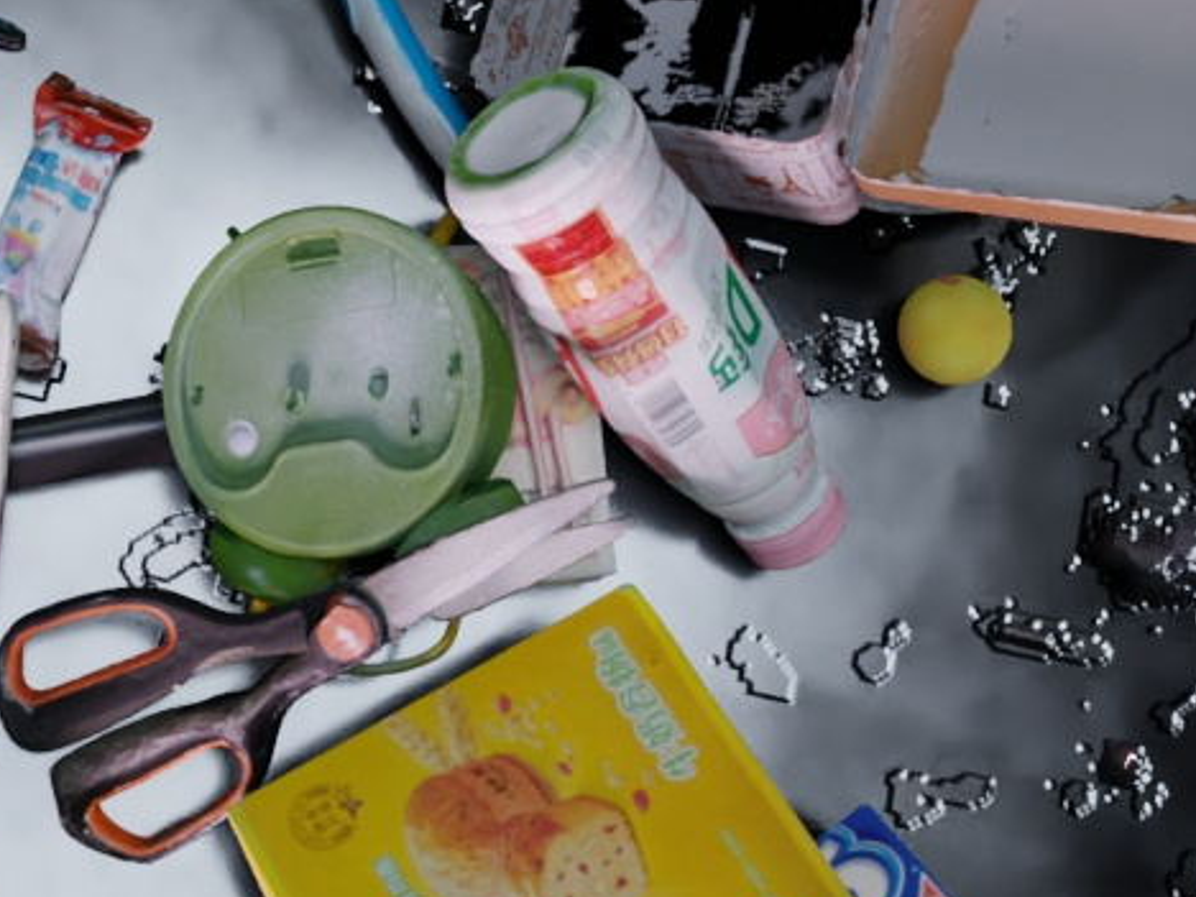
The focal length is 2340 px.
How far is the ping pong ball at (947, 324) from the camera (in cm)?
85.6
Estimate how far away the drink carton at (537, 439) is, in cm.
82.5
